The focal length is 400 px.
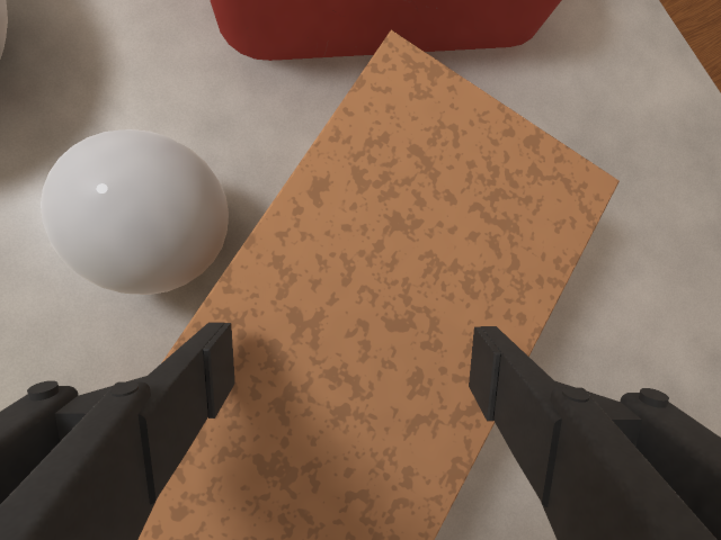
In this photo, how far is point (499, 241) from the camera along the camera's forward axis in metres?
0.141

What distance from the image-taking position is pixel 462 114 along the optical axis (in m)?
0.146

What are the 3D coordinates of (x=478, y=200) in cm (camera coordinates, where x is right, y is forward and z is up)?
(4.2, 14.2, 2.5)

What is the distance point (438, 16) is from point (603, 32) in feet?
0.332

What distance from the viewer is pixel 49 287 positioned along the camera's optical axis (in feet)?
0.524

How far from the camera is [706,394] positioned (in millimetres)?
189

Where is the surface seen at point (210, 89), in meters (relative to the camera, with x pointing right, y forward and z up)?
(-0.067, 0.178, 0.081)

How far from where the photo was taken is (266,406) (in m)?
0.125

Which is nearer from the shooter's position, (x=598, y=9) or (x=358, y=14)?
(x=358, y=14)

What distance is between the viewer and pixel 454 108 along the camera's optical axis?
0.477 ft

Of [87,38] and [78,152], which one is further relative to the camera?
[87,38]

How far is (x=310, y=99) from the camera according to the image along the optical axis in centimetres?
18.3

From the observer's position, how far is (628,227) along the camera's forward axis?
195mm

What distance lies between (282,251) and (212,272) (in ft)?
0.172

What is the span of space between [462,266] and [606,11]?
178 millimetres

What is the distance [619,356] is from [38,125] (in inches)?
10.89

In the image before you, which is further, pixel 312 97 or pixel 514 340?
pixel 312 97
